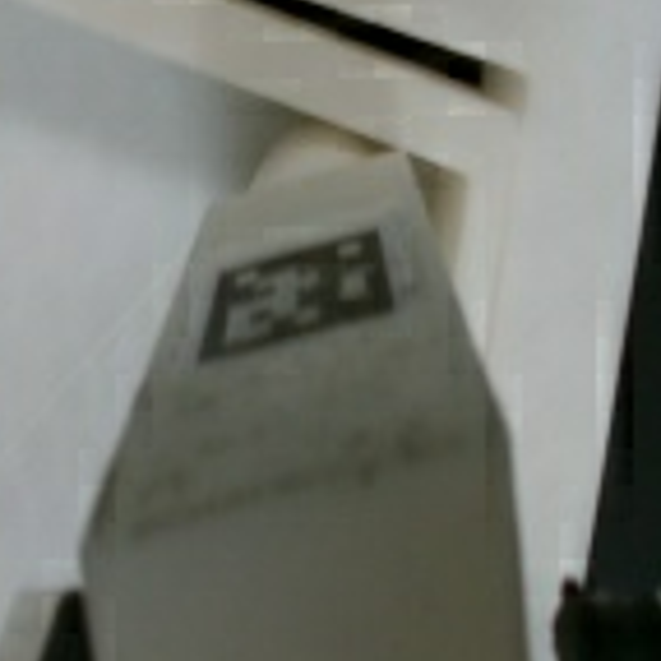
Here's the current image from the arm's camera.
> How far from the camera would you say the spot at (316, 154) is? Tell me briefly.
Around 4.8 inches.
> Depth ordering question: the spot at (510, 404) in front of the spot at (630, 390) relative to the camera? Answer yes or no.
Yes.
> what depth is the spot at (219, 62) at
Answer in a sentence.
It's roughly 4.3 inches from the lens.
